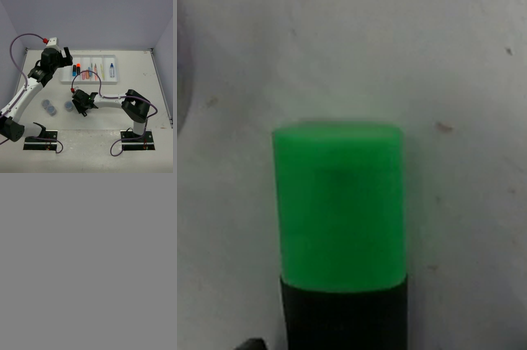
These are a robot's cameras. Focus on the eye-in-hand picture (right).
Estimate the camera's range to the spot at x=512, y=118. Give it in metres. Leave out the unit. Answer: 0.133
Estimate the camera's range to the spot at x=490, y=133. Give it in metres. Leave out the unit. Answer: 0.135
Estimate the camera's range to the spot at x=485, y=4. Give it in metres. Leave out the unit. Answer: 0.130
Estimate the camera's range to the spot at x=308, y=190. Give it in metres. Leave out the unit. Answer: 0.129
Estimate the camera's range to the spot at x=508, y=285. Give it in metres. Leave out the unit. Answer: 0.142
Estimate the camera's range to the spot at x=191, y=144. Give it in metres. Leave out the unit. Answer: 0.149
